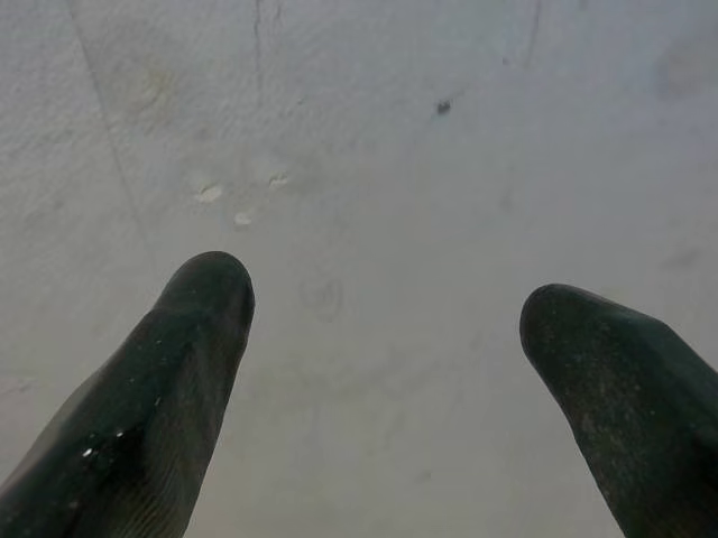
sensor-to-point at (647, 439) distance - 65 millimetres
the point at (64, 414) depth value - 60 millimetres
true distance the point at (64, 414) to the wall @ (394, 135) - 231 millimetres
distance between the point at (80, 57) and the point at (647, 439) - 264 millimetres
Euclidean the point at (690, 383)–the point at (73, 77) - 267 millimetres
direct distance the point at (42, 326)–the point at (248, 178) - 168 millimetres
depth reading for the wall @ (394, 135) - 262 millimetres
